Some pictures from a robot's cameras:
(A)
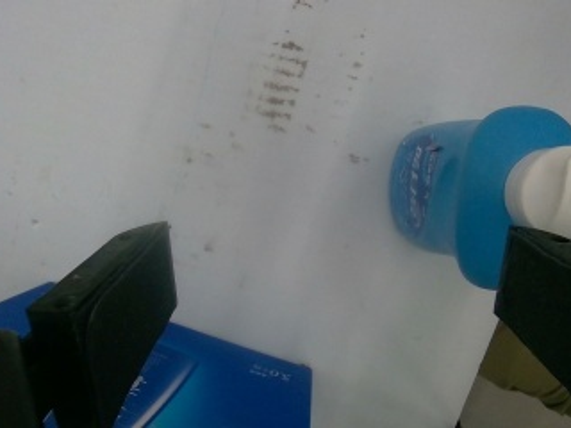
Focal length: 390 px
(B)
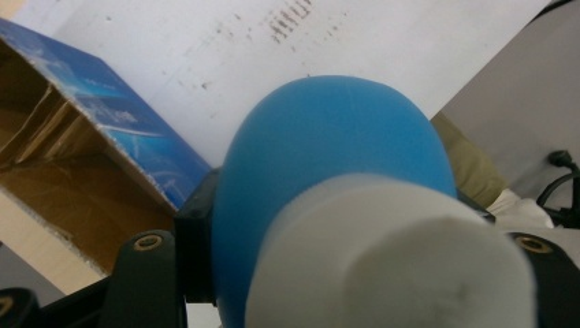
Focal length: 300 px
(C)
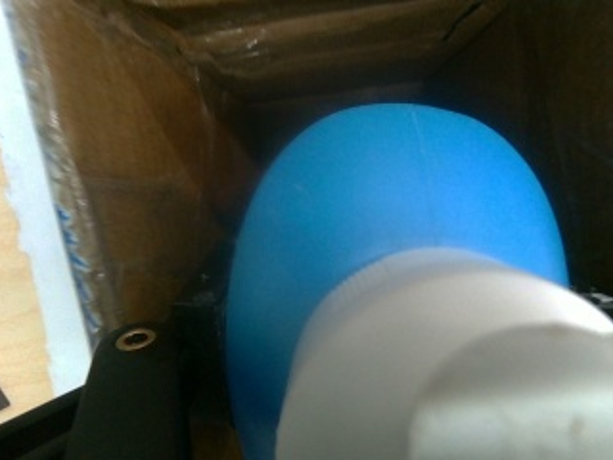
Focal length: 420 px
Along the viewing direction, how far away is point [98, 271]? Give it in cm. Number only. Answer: 7.2
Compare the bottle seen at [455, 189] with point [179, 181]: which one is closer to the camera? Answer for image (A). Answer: bottle seen at [455, 189]
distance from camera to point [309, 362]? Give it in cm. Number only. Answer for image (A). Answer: 34.1
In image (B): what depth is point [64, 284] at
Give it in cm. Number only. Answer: 46.0
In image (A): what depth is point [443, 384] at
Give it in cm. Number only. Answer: 33.5
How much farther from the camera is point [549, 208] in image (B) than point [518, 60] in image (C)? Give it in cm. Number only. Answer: 91.8
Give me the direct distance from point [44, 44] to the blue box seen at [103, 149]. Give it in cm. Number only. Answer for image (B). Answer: 14.8
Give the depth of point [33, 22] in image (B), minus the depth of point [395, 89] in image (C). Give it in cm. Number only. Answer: 18.9
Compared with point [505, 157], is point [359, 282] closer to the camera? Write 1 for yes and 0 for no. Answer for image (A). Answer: 0
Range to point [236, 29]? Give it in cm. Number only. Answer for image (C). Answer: 11.8
